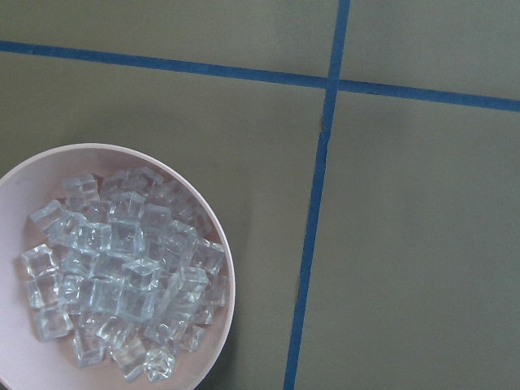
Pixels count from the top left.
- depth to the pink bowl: 0.302m
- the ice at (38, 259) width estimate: 0.023m
